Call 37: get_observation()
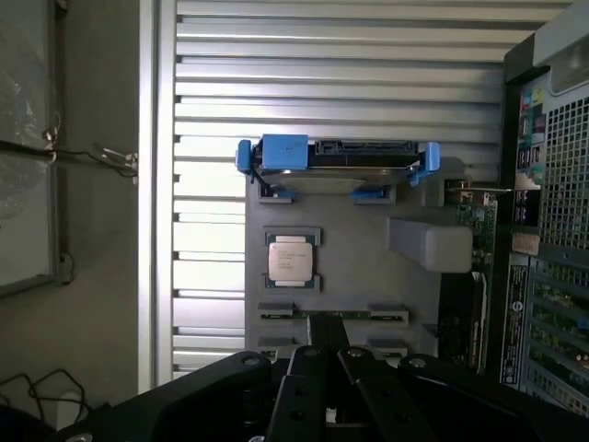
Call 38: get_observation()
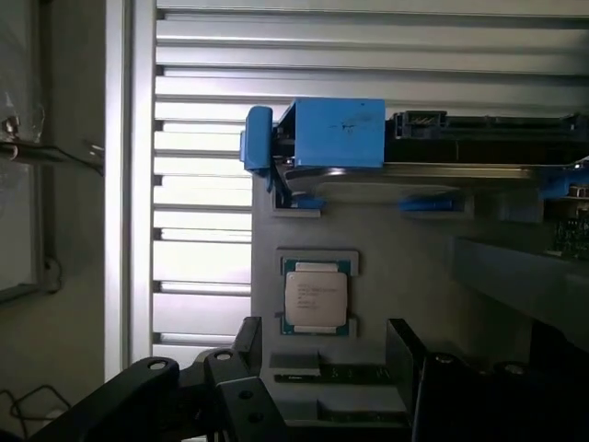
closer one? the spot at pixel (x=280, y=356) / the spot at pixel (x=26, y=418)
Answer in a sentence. Between the spot at pixel (x=280, y=356) and the spot at pixel (x=26, y=418), the lens is nearest to the spot at pixel (x=280, y=356).
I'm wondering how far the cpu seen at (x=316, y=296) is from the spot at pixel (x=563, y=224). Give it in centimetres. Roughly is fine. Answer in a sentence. The distance from the spot at pixel (x=563, y=224) to the cpu seen at (x=316, y=296) is 16 centimeters.
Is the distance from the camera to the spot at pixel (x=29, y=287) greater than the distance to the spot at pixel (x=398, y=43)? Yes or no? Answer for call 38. Yes
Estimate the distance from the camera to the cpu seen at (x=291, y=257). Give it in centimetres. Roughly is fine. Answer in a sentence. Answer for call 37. Judging by eye, the cpu seen at (x=291, y=257) is 35 centimeters from the camera.
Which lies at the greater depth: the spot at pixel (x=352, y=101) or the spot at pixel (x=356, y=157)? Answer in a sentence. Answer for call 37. Out of the spot at pixel (x=352, y=101) and the spot at pixel (x=356, y=157), the one further from the camera is the spot at pixel (x=352, y=101).
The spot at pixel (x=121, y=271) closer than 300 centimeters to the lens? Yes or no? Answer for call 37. Yes
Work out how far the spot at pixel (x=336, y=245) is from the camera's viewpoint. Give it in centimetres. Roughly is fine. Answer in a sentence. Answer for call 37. Looking through the camera, the spot at pixel (x=336, y=245) is about 36 centimeters away.
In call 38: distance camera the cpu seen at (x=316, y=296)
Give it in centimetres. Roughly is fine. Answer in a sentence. From where the picture was taken, the cpu seen at (x=316, y=296) is about 25 centimeters away.
